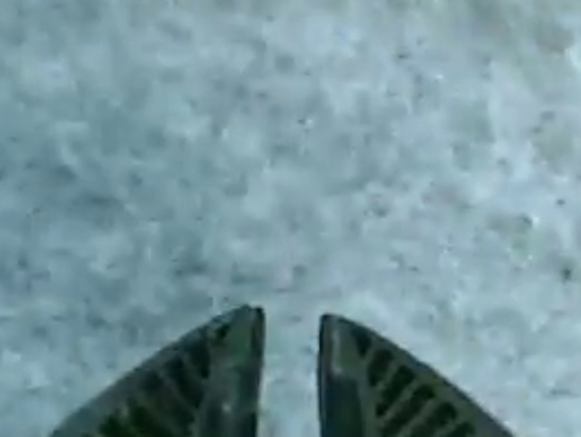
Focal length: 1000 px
What depth would a depth sensor at the camera report for the spot at (282, 296)?
13.5 cm
Say whether the spot at (455, 245) is located less than 30 cm from the camera that shot this. Answer yes or no.
yes
What's the depth to the spot at (395, 287)?
13.6 cm
What's the camera depth reading for the spot at (513, 305)?
13.6 cm
depth from camera for the spot at (89, 56)
13.6 cm
Tell me the distance from the camera to the spot at (43, 413).
13.4 cm
